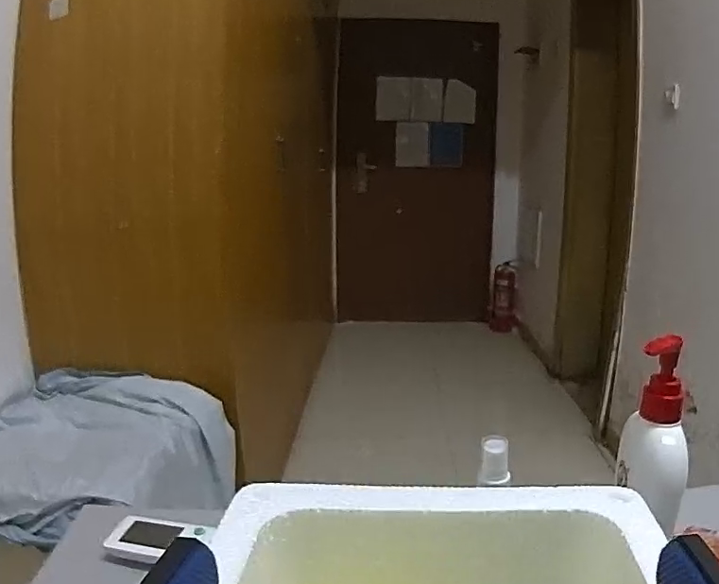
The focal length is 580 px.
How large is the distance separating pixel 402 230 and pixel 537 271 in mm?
992

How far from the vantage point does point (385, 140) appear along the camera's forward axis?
12.211ft

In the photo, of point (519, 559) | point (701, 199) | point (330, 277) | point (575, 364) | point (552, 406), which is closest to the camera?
point (519, 559)

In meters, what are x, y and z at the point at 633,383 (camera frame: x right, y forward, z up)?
(0.971, 1.888, -0.308)

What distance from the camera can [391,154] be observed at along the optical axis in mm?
3740

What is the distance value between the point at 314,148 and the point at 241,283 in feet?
4.959

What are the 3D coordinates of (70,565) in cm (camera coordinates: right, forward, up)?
(-25.0, 40.4, -21.4)

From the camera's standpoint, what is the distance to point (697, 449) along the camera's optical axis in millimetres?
1404

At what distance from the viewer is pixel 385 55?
3610 mm

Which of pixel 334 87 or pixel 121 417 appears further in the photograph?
pixel 334 87

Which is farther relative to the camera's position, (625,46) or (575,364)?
(575,364)

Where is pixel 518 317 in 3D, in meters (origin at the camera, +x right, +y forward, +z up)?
(1.026, 3.678, -0.160)

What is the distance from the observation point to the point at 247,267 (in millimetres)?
1567

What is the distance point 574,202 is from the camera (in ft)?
8.715

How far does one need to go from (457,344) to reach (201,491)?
96.16 inches

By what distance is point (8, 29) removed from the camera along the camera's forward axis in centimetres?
118.2

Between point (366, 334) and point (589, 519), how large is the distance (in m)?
3.478

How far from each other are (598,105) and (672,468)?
8.558 feet

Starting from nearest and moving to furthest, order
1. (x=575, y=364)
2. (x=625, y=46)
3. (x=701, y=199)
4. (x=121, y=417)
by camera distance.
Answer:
(x=121, y=417)
(x=701, y=199)
(x=625, y=46)
(x=575, y=364)

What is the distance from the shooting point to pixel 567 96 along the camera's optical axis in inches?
103.64

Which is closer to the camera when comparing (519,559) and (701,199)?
(519,559)

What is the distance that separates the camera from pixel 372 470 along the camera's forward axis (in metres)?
2.021

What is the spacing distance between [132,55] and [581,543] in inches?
54.44
